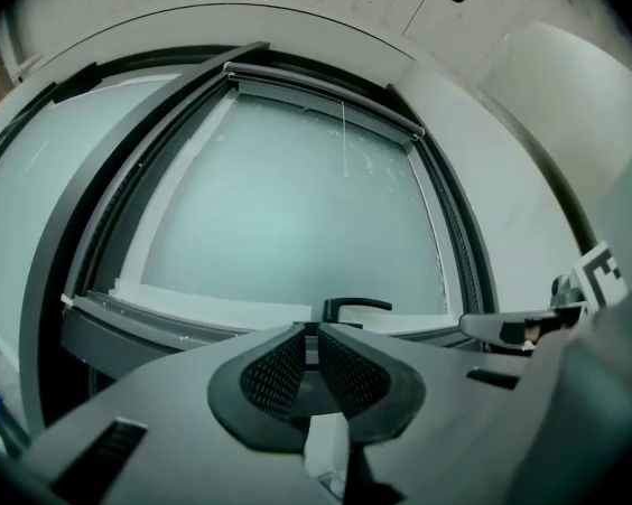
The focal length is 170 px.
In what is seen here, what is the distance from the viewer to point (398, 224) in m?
0.431

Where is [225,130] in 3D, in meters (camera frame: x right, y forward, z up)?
(-0.249, 0.369, 0.339)

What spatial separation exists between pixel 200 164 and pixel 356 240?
0.404m

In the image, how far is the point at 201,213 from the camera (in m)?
0.283

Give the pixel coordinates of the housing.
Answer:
[319, 80]

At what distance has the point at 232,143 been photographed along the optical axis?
0.360 m

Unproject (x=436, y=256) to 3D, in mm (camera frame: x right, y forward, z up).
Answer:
(356, 442, -16)

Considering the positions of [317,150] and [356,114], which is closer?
[317,150]

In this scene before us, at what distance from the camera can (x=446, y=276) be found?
0.409m

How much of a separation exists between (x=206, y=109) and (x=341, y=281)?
587 mm

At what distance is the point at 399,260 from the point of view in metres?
0.389

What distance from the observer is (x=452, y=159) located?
0.492 metres

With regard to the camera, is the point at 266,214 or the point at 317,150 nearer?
the point at 266,214

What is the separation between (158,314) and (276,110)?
2.138 feet

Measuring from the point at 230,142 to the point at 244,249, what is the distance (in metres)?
0.303

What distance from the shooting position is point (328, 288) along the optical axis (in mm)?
312

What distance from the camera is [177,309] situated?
0.217 m

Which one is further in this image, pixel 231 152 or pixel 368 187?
pixel 368 187
